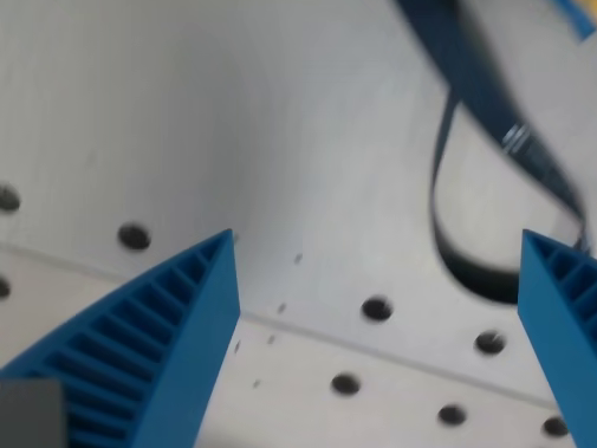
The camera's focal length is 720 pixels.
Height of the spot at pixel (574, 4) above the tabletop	1 inch.
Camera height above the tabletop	13 inches.
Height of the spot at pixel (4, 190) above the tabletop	0 inches.
